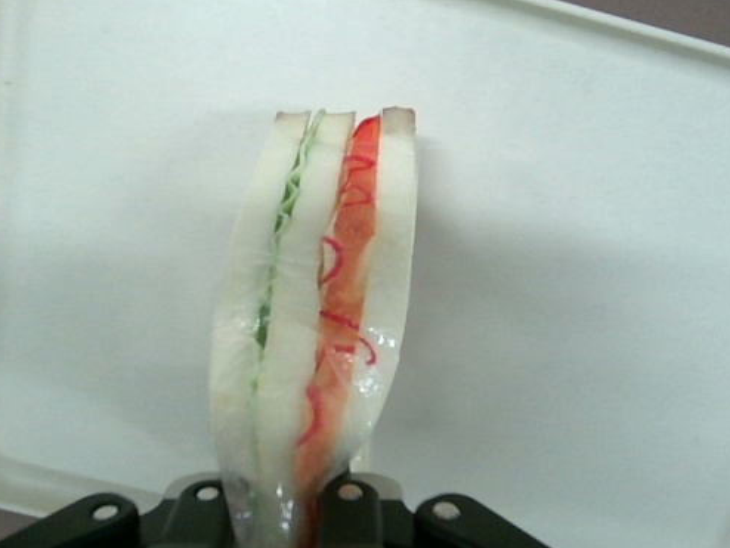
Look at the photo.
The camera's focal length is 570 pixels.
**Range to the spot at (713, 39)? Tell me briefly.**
Somewhere near 0.216 m.

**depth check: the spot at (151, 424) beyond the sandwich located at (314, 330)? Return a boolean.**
true

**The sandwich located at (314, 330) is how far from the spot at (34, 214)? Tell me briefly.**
Approximately 0.165 m.

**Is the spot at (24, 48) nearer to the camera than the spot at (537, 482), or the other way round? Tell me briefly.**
The spot at (24, 48), I think.

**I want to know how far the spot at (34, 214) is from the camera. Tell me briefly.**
The camera is 0.232 m from the spot at (34, 214).

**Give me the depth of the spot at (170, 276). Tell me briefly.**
I'd say 0.240 m.

